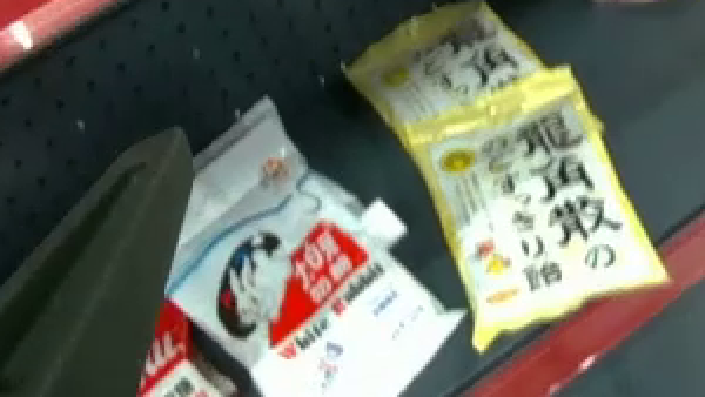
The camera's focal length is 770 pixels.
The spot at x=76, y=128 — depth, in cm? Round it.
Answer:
59
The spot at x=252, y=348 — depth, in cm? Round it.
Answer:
51
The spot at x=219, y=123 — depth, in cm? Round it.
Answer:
64
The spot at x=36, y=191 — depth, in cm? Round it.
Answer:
61
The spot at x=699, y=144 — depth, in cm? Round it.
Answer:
54
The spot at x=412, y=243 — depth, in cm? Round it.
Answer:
56
